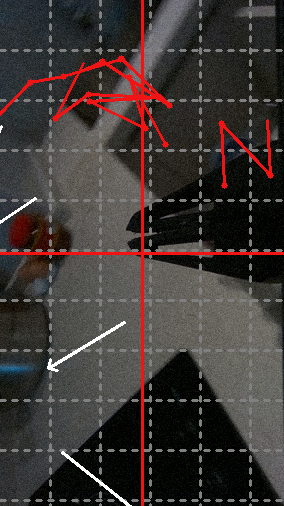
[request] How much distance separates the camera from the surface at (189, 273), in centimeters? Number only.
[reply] 32.9
